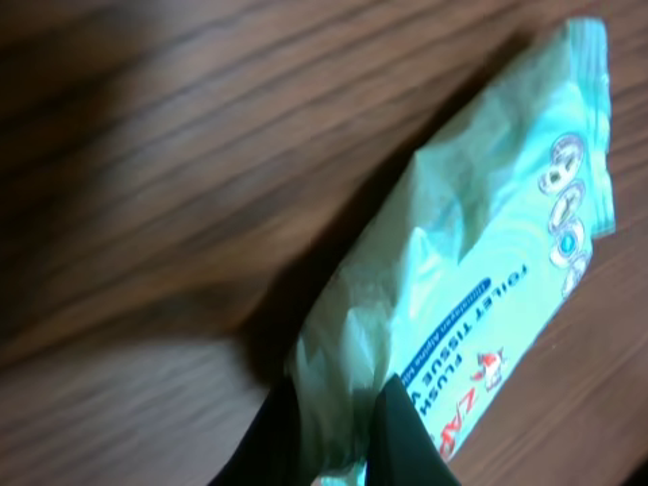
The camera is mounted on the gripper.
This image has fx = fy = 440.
(1) How much larger is the depth of the surface at column 273, row 219 than that of the surface at column 66, row 166?
Solution: It's 2.4 centimetres deeper.
(2) I'd like the distance from the camera to the surface at column 203, row 128.
Solution: 8.0 centimetres or so.
(3) Is the distance from the camera to the surface at column 500, row 394 greater than the distance to the surface at column 285, row 80?
Solution: yes
(4) From the surface at column 66, row 166, how far is the surface at column 405, row 73?
Solution: 7.1 centimetres or so.
